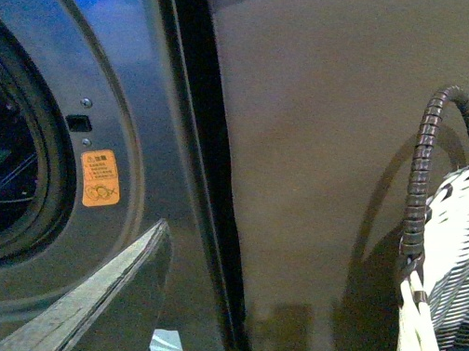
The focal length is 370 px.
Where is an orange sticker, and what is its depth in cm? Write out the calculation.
Position in the image: (101, 178)
Endpoints: (83, 178), (119, 177)
Size in pixels = sqrt((119 - 83)**2 + (178 - 177)**2) = 36 px
Physical size ~ 3.3 cm
Distance from the camera = focal length * physical size / size in pixels = 370 * 3.3 / 36 = 33.9 cm
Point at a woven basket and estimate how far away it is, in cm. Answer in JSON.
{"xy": [462, 222], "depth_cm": 29.2}
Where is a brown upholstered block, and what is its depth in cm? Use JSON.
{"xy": [359, 101], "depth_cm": 29.8}
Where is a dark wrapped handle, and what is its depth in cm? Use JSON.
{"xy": [424, 167], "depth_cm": 19.3}
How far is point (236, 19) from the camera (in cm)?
27.7
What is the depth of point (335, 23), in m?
0.271
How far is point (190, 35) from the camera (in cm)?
29.1
